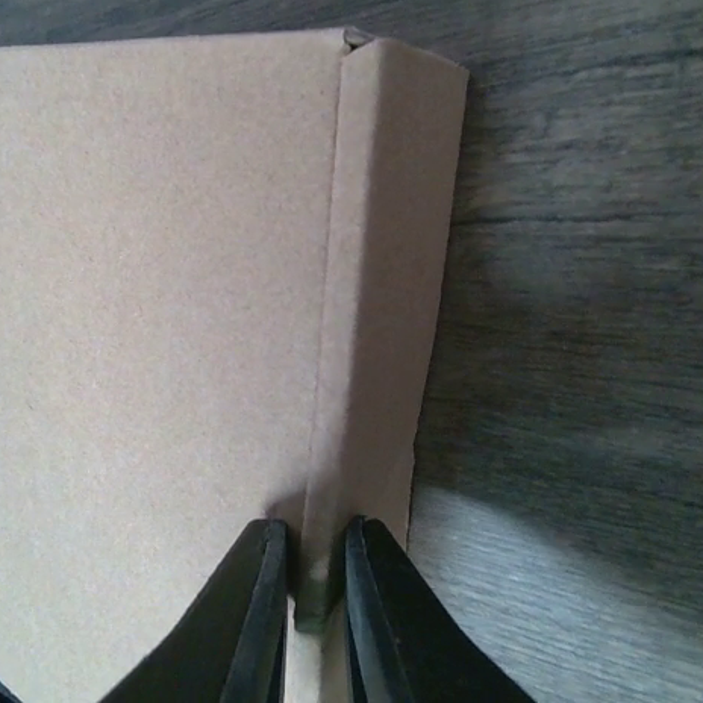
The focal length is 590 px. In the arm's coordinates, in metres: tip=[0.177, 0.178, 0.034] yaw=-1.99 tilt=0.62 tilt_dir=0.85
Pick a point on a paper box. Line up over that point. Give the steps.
Paper box: pixel (134, 271)
Where the gripper would land: (314, 552)
Gap right in the picture ≈ -0.030 m
Gap up in the picture ≈ 0.045 m
Picture right, in the arm's axes = (cos(yaw), sin(yaw)) = (cos(-1.99), sin(-1.99)) = (-0.407, -0.913)
Picture up, in the arm's axes = (-sin(yaw), cos(yaw)) = (0.913, -0.407)
Move = gap right · picture right + gap up · picture up = -0.030 · (-0.407, -0.913) + 0.045 · (0.913, -0.407) = (0.053, 0.009) m
Target = tip + move = (0.177, 0.178) + (0.053, 0.009) = (0.230, 0.187) m
Length of the move = √(0.053² + 0.009²) = 0.054 m
Lined up to begin with (within 0.02 m)? 0.054 ≥ 0.02, so no
